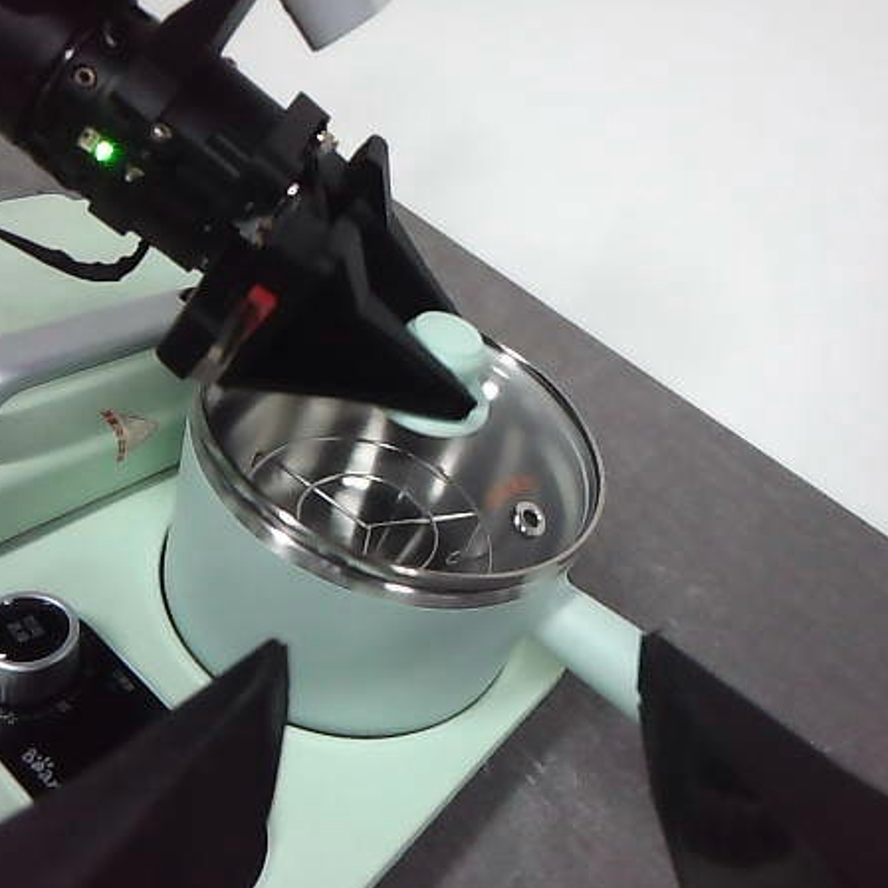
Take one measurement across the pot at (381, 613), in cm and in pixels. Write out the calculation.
Actual span ≈ 16.3 cm
Opposite edges: (168, 544), (599, 508)
Apparent span = √((599 − 168)² + (544 − 508)²) = 433 px
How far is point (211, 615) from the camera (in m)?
0.321
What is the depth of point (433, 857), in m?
0.371
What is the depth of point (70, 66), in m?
0.253
